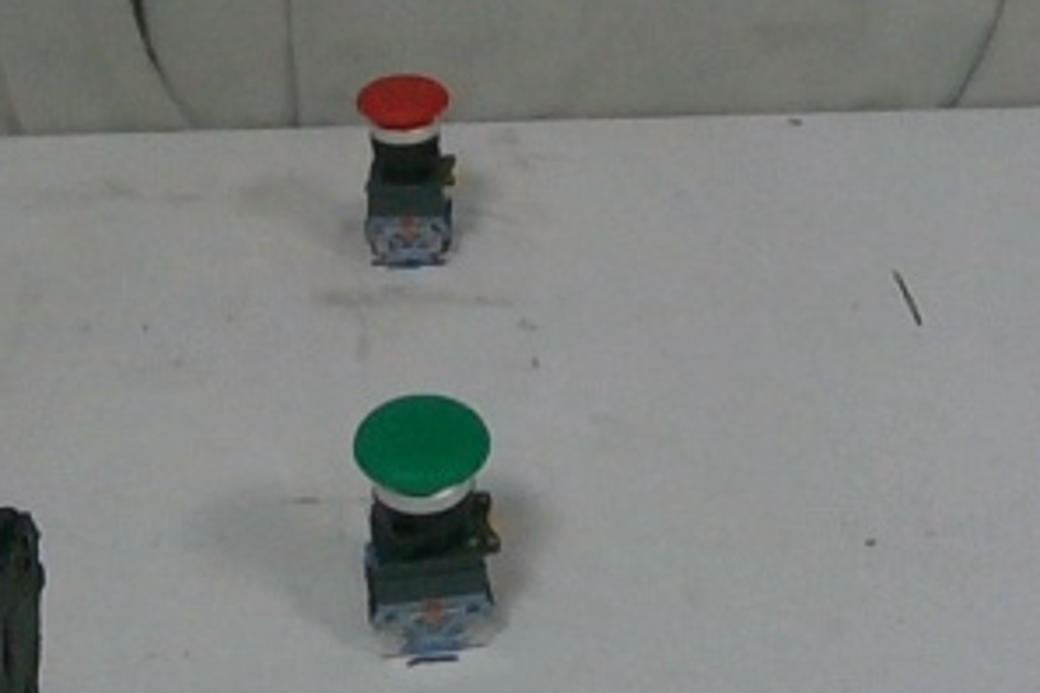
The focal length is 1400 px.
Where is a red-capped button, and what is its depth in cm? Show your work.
Position in the image: (397, 99)
Endpoints: (358, 103), (446, 103)
Size in pixels = 446 - 358 = 88 px
True size ~ 3.6 cm
Distance = focal length * true size / size in pixels = 1400 * 3.6 / 88 = 57.3 cm
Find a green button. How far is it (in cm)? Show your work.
Position in the image: (421, 446)
Endpoints: (355, 446), (488, 446)
Size in pixels = 488 - 355 = 133 px
True size ~ 3.8 cm
Distance = focal length * true size / size in pixels = 1400 * 3.8 / 133 = 40.0 cm
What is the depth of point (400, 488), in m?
0.38
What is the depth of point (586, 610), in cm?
43.5
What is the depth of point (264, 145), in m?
0.70
